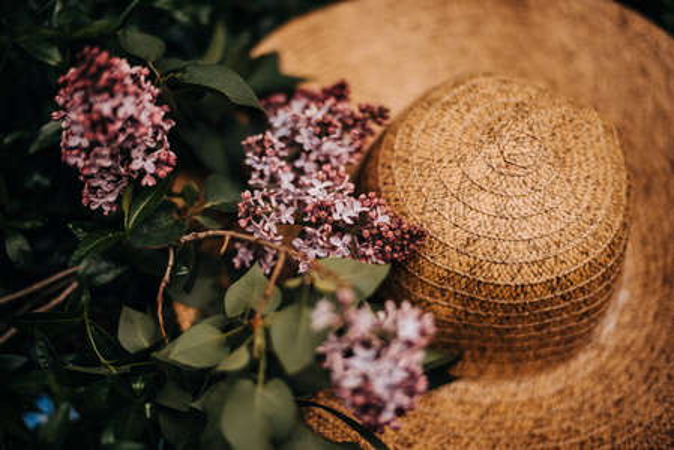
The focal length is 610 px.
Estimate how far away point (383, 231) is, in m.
0.37
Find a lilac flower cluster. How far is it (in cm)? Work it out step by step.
Pixel: (318, 183)
Edge pixels: (279, 95), (350, 257)
Size in the image = √((350 - 279)² + (257 - 95)²) = 177 px
Actual size ≈ 11.5 cm
Distance from the camera = focal length · actual size / size in the image = 610 · 11.5 / 177 = 39.6 cm
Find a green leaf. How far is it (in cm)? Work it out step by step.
Pixel: (221, 83)
Edge pixels: (185, 68), (263, 108)
Size in the image = √((263 - 185)² + (108 - 68)²) = 88 px
Actual size ≈ 5.4 cm
Distance from the camera = focal length · actual size / size in the image = 610 · 5.4 / 88 = 37.4 cm
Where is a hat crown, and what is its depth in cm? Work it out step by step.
Pixel: (508, 218)
Edge pixels: (475, 80), (541, 365)
Size in the image = √((541 - 475)² + (365 - 80)²) = 293 px
Actual size ≈ 19.2 cm
Distance from the camera = focal length · actual size / size in the image = 610 · 19.2 / 293 = 40.0 cm
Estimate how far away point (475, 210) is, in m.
0.39
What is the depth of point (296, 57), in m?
0.54
